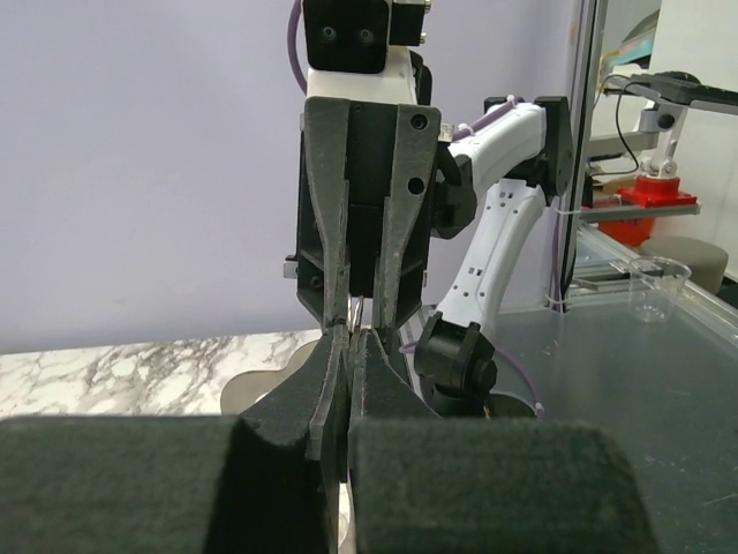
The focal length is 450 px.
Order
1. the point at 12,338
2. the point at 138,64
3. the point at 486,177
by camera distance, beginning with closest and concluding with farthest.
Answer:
1. the point at 486,177
2. the point at 138,64
3. the point at 12,338

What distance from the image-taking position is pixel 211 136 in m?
0.70

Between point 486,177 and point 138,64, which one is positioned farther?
point 138,64

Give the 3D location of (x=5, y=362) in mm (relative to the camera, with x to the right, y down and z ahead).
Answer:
(-635, 139, 772)

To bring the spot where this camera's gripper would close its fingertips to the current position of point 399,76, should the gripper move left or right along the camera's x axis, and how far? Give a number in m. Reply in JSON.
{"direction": "right", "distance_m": 0.020}

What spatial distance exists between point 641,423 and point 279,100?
2.207 ft

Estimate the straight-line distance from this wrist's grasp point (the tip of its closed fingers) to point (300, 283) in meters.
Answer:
0.10

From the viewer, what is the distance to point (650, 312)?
0.78 meters

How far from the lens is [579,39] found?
0.66 metres

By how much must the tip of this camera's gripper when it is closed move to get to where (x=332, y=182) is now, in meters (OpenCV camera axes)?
(-0.011, -0.064, 0.056)

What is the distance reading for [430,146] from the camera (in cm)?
21.2

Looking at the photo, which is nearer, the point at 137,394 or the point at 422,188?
the point at 422,188

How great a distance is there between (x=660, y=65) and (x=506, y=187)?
3.00 meters

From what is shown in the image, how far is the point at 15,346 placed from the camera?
826mm

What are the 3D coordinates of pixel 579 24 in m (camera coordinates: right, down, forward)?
(0.300, -0.374, 0.649)

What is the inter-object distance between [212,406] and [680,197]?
1309mm

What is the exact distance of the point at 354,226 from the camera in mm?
229

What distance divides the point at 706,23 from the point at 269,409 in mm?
3257

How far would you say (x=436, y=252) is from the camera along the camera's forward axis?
2.684 feet

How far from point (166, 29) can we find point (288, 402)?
72.6 cm

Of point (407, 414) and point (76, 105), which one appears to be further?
point (76, 105)

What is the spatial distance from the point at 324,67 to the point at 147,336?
2.477ft

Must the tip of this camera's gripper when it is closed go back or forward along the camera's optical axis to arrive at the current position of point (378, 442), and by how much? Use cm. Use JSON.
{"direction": "back", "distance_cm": 11.6}

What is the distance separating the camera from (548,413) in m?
0.59

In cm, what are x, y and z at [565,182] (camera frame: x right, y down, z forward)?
(23.8, -12.3, 55.5)

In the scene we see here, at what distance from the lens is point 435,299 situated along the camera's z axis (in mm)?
859

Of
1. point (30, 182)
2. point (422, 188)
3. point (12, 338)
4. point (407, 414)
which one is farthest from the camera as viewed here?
point (12, 338)
